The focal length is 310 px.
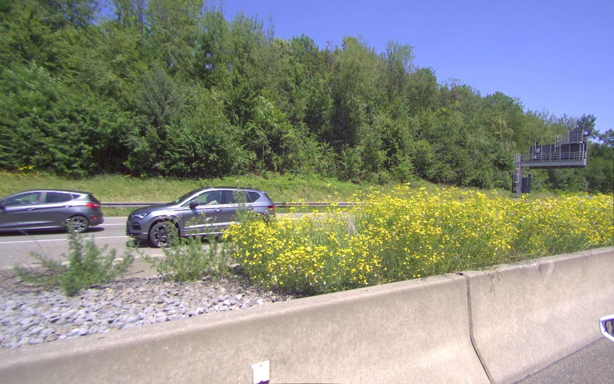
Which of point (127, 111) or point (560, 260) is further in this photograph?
point (127, 111)

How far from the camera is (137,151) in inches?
970

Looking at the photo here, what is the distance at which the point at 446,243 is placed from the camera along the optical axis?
9.02 ft

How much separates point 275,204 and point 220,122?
20.3m

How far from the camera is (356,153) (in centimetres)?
3965

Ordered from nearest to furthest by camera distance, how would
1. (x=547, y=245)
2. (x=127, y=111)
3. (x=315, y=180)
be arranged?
(x=547, y=245)
(x=127, y=111)
(x=315, y=180)

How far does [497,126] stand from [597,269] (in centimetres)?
7067

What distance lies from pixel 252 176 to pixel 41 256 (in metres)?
24.3

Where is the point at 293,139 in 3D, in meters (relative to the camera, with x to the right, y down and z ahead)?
(-1.70, -5.65, 33.97)

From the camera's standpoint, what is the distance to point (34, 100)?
21384 mm

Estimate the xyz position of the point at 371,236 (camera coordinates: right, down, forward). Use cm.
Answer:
(56, 37, 282)

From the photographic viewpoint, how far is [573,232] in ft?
12.3

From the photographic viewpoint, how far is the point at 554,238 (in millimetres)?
3685

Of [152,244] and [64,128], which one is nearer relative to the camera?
[152,244]

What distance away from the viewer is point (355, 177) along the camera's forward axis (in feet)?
128

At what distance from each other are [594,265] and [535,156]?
54661 millimetres

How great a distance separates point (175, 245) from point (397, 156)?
37.4 metres

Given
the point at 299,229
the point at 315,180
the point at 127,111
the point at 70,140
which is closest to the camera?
the point at 299,229

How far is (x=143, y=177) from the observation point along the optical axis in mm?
25130

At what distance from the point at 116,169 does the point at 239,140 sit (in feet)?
36.7

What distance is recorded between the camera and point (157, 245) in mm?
8227

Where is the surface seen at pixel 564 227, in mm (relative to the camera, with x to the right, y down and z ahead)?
(2964, 365, 3658)

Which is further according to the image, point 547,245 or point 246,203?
point 547,245
